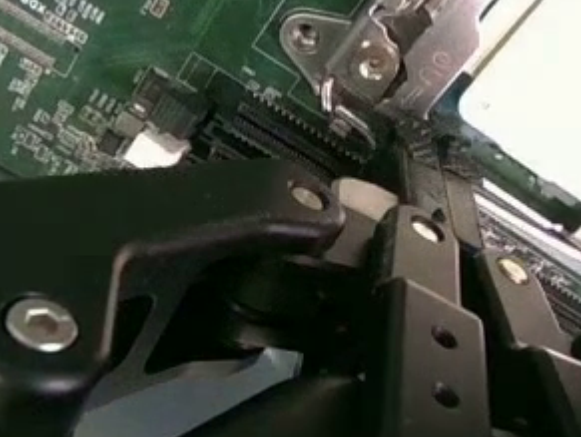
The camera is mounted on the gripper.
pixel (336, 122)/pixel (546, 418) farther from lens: Pixel (336, 122)
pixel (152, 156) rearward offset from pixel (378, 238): 2.8 centimetres
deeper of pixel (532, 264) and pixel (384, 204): Pixel (532, 264)
